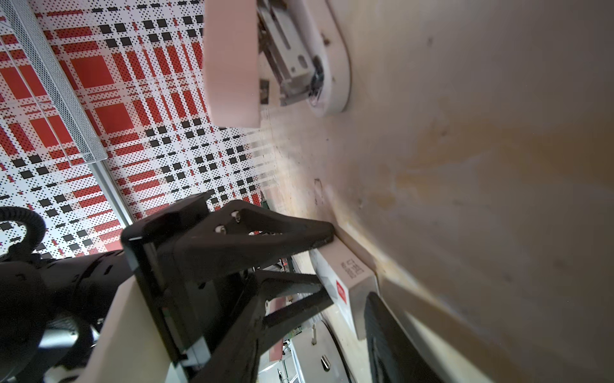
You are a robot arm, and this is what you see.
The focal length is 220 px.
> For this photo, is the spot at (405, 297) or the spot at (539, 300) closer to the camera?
The spot at (539, 300)
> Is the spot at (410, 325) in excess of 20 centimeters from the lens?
No
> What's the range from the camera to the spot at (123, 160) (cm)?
64.9 centimeters
